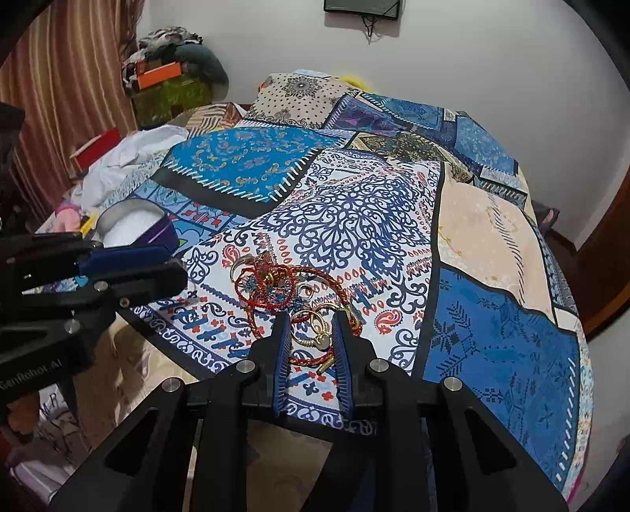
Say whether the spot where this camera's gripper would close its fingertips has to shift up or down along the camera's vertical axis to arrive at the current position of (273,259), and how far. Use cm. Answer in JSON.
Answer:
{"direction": "up", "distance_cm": 3.7}

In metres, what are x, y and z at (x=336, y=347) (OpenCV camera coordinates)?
(0.013, 0.037, 0.099)

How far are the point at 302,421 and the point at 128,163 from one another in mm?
833

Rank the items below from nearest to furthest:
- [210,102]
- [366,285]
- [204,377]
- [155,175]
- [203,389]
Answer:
[203,389] < [204,377] < [366,285] < [155,175] < [210,102]

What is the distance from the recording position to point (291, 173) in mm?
279

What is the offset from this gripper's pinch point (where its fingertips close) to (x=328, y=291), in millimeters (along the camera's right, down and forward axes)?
(12, -19, 12)

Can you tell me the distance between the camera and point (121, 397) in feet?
0.257

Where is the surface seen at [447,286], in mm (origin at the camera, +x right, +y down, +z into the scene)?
(94, 18, 143)

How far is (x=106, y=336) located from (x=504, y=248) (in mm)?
338

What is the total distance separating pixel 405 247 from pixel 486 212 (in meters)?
0.177

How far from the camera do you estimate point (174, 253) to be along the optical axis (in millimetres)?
203

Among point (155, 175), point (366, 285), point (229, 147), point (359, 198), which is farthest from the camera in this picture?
point (229, 147)

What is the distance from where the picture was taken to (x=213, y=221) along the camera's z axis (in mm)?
231

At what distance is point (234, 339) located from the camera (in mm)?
113

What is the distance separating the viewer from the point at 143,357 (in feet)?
0.307

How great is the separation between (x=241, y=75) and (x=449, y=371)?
1.845m

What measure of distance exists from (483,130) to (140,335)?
2.890 ft

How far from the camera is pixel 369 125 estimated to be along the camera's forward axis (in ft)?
1.813

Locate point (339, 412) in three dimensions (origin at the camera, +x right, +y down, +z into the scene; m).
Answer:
(0.013, 0.061, 0.084)

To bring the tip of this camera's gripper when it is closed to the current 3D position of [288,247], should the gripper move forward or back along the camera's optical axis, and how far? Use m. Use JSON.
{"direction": "forward", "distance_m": 0.031}

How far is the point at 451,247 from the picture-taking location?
181 millimetres

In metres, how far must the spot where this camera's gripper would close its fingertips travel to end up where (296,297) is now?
0.019

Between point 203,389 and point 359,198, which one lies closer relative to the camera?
point 203,389

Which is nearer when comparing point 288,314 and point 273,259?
point 288,314

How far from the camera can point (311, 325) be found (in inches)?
4.93

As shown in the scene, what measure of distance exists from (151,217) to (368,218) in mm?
202

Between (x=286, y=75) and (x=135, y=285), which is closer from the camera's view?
(x=135, y=285)
